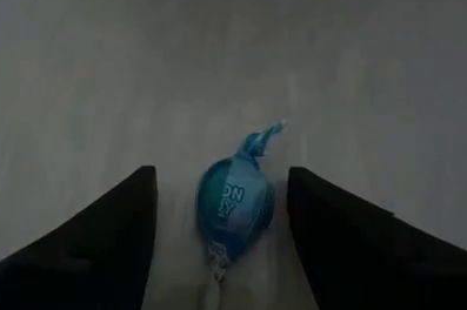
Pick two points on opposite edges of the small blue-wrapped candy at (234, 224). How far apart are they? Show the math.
Physical span: about 1.8 cm
Opposite edges: (197, 220), (264, 228)
Span in the image = sqrt((264 - 197)^2 + (228 - 220)^2) = 67 px
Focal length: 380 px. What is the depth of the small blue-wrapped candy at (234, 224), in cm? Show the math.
Distance = focal length * physical span / span in the image = 380 * 1.8 / 67 = 10.2 cm
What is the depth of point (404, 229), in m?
0.070
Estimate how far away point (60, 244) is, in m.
0.063
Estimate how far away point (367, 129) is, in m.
0.122
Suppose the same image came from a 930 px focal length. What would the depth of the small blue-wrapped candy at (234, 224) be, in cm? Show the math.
Distance = focal length * physical span / span in the image = 930 * 1.8 / 67 = 25.0 cm
